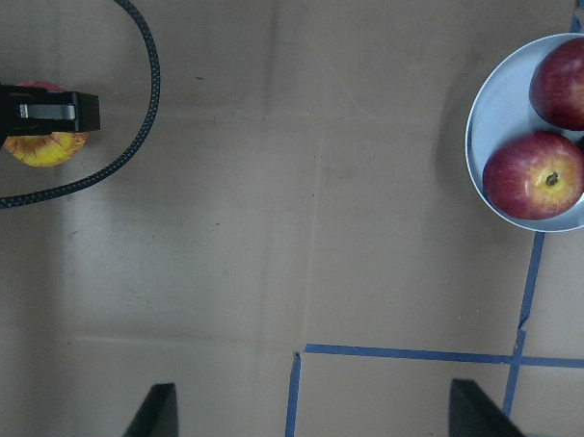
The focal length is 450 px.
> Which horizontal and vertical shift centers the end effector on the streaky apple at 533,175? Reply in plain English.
0.201 metres right and 0.083 metres up.
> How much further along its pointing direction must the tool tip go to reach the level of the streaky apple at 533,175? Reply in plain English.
I'd say 0.228 metres.
